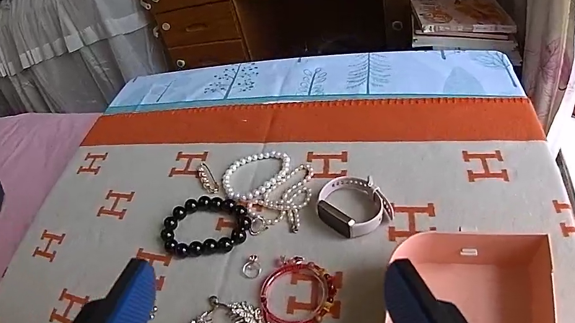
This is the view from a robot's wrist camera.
[INFO] the white watch @ <331, 215> span across: 6.2 cm
[INFO] the white watch @ <331, 215> depth (from camera): 34.3 cm
